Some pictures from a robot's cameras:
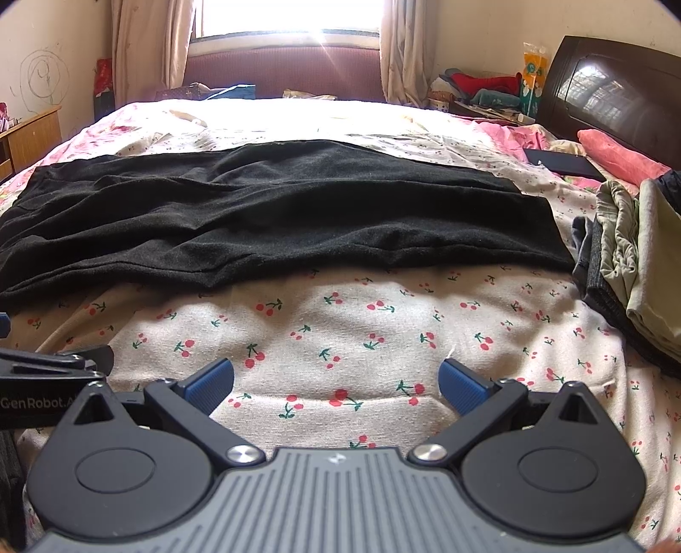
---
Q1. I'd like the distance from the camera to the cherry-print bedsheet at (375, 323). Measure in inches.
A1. about 7.9 inches

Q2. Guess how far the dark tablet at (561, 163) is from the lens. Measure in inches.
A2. about 25.1 inches

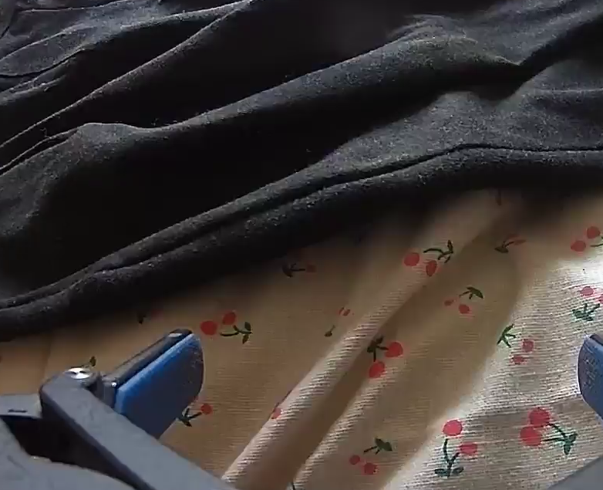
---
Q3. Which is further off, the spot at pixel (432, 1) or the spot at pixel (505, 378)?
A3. the spot at pixel (432, 1)

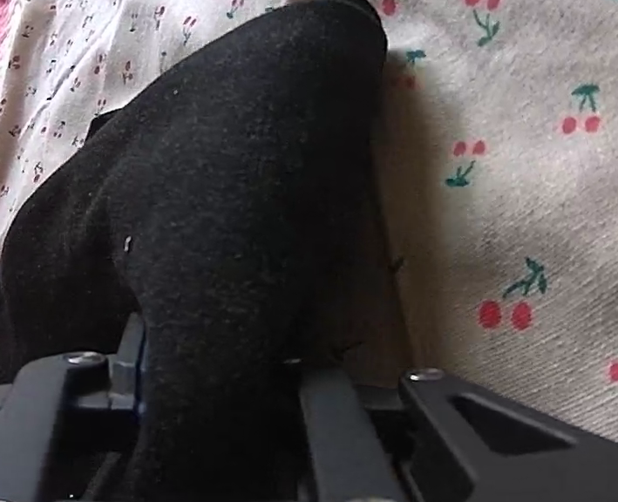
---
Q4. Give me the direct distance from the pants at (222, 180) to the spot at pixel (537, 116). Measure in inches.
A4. about 2.6 inches

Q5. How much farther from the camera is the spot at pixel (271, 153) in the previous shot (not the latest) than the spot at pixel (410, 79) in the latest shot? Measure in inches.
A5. 3.1 inches

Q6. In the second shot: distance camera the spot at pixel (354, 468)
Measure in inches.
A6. about 6.5 inches

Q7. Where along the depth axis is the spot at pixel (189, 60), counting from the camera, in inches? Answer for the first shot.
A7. about 63.6 inches

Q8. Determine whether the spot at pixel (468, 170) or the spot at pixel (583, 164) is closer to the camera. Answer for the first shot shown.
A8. the spot at pixel (468, 170)

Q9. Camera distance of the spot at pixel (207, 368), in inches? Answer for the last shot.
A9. about 3.6 inches

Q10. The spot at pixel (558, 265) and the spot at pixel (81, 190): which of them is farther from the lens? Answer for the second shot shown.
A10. the spot at pixel (81, 190)

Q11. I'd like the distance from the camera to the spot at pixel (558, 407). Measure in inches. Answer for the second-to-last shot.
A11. about 6.1 inches

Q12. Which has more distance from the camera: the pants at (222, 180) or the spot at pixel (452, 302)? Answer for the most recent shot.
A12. the spot at pixel (452, 302)

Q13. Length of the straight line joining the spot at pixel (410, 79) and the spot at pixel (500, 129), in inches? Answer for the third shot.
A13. about 1.3 inches

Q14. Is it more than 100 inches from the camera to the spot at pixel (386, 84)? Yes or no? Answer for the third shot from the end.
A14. no

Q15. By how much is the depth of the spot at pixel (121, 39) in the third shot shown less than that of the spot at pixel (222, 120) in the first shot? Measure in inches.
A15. 12.8 inches

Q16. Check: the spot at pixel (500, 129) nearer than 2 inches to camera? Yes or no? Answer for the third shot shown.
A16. no

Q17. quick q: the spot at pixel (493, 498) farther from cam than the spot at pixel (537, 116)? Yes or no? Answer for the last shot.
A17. no

